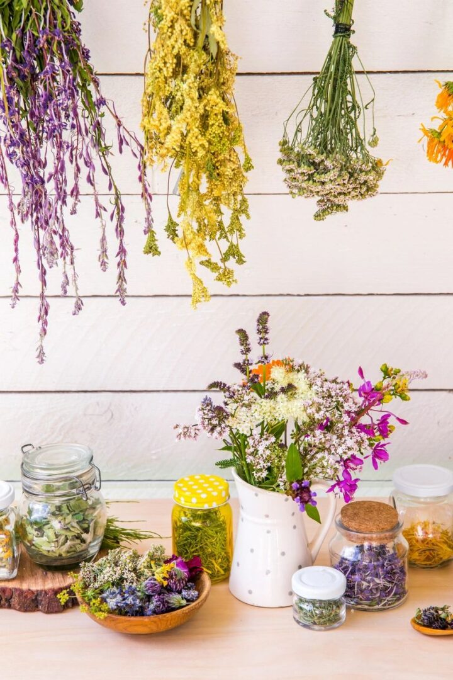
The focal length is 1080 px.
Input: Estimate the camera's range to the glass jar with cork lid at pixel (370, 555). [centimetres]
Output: approximately 111.9 centimetres
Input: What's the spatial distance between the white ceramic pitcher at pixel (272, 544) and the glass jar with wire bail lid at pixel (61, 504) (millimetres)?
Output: approximately 228 millimetres
